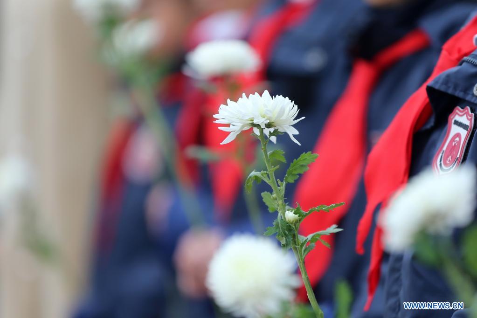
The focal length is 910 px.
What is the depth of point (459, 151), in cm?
92.3
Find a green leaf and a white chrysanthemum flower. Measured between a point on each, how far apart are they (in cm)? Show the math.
Green leaf: at (317, 238), depth ≈ 82.2 cm
White chrysanthemum flower: at (258, 115), depth ≈ 79.4 cm
Gap across the image ≈ 12.2 cm
Depth gap = 82.2 − 79.4 = 2.8 cm
Straight-line distance = √(gap across the image² + depth gap²) = √(12.2² + 2.8²) = 12.5 cm
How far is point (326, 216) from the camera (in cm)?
120.7
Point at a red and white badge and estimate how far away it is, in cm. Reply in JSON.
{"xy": [454, 141], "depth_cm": 94.6}
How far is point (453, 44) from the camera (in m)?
1.034
